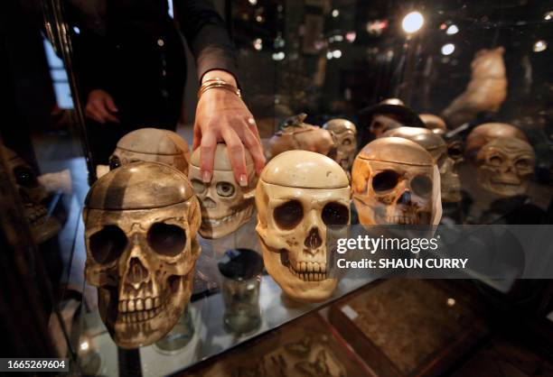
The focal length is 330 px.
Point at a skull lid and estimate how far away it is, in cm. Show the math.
Position in the image: (139, 188)
Opposite edges: (87, 195), (189, 182)
Size in pixels = √((189 − 87)² + (195 − 182)²) = 103 px
True size ≈ 11.7 cm
Distance = focal length × true size ÷ size in pixels = 330 × 11.7 ÷ 103 = 37.5 cm
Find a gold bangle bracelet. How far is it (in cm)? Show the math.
Position in the image: (218, 85)
Opposite edges: (200, 87), (239, 89)
Size in pixels = √((239 − 200)² + (89 − 87)²) = 39 px
True size ≈ 6.2 cm
Distance = focal length × true size ÷ size in pixels = 330 × 6.2 ÷ 39 = 52.5 cm
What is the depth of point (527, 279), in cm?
66.1
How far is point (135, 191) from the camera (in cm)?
36.7
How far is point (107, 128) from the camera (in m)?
0.570
